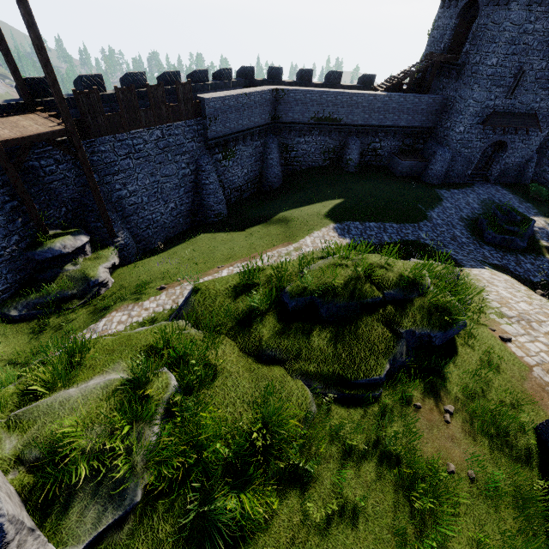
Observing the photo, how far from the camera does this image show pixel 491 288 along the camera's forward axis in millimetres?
11352

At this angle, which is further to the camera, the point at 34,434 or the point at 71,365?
the point at 71,365

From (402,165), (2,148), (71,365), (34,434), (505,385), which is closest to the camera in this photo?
(34,434)

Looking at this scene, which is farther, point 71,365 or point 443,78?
point 443,78

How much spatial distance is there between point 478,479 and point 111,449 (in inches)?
267

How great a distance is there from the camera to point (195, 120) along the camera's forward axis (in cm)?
1911

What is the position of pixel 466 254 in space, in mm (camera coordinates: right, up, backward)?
(11699, 1230, -16750)

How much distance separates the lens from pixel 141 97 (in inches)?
744

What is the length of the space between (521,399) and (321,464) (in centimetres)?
529

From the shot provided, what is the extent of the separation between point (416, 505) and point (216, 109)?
22.6 m

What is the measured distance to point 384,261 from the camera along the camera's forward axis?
7.85 metres

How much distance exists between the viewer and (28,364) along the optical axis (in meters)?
11.2

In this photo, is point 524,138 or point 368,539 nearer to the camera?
point 368,539

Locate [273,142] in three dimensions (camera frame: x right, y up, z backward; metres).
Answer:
(-0.12, 12.45, -25.95)

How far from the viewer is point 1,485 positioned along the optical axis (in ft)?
11.5

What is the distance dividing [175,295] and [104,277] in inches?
176

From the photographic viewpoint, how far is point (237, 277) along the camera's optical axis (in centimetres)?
866

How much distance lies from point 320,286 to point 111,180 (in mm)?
15412

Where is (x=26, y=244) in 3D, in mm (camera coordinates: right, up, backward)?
(-11846, 1412, -13094)

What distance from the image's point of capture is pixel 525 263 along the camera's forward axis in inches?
698

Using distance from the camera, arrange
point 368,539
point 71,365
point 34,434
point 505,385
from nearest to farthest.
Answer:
point 34,434 < point 368,539 < point 71,365 < point 505,385

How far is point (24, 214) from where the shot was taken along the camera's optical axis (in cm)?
1300

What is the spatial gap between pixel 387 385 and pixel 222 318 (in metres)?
4.27
